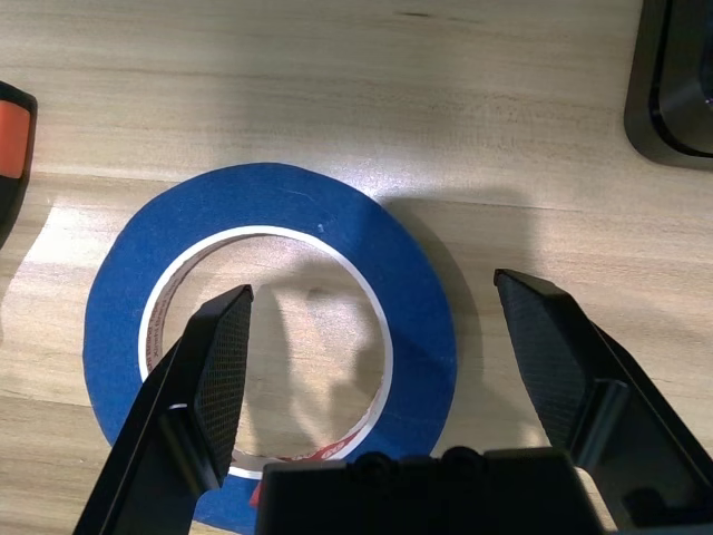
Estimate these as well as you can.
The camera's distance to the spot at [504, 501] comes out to 6 centimetres.
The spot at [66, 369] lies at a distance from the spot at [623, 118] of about 24 centimetres.
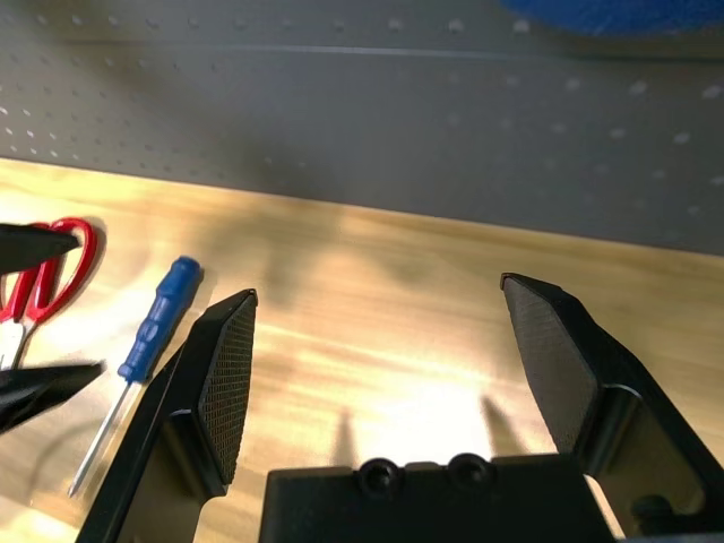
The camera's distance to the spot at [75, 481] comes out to 25 centimetres.
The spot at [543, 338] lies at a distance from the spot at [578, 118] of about 15 centimetres.
